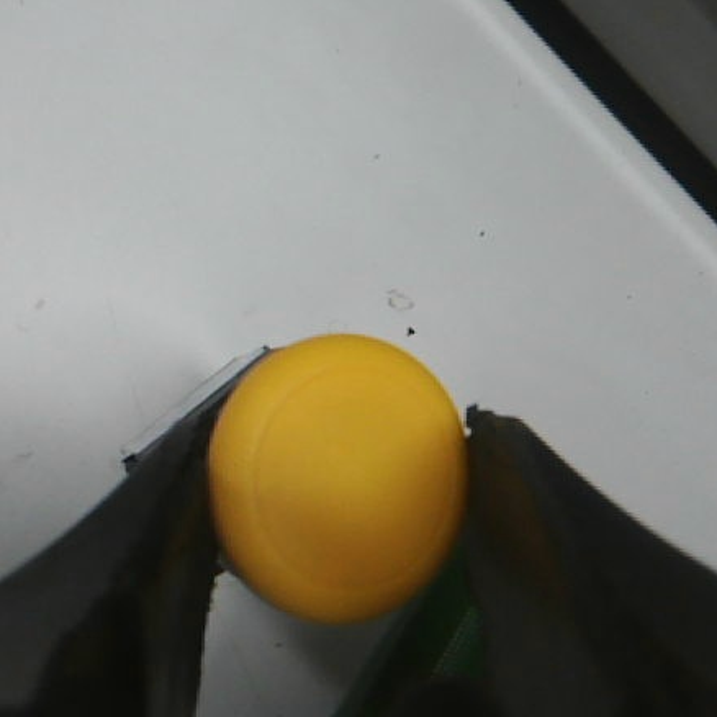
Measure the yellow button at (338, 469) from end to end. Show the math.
Real size ≈ 3.9 cm
Edge pixels: (338, 336), (338, 621)
Size in pixels = 621 - 336 = 285 px
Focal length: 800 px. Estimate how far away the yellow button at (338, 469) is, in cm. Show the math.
Distance from the camera = focal length · real size / size in pixels = 800 · 3.9 / 285 = 10.9 cm
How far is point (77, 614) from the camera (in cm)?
6.9
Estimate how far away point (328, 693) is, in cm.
21.8
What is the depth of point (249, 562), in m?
0.109
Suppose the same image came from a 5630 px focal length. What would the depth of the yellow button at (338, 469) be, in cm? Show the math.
Distance from the camera = focal length · real size / size in pixels = 5630 · 3.9 / 285 = 77.0 cm
